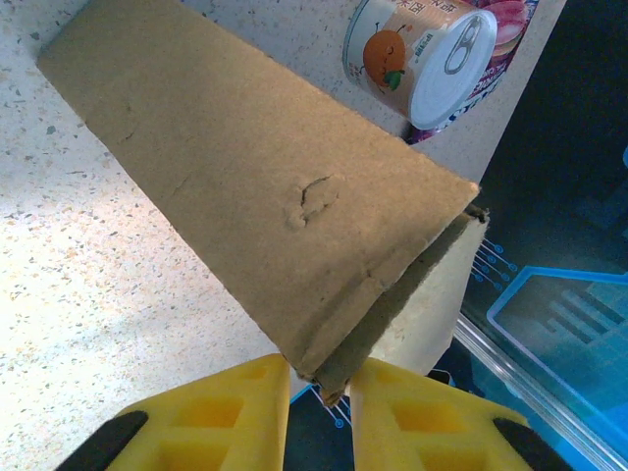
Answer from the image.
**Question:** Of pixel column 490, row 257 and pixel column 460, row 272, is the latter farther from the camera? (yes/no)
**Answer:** No

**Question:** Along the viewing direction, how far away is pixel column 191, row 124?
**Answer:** Around 107 mm

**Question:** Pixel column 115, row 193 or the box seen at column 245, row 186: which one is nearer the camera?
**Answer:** The box seen at column 245, row 186

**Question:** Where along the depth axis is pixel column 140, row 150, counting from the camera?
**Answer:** Around 111 mm

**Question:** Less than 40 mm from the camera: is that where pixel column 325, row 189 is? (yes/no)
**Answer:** No

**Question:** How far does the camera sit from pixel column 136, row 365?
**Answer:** Around 327 mm

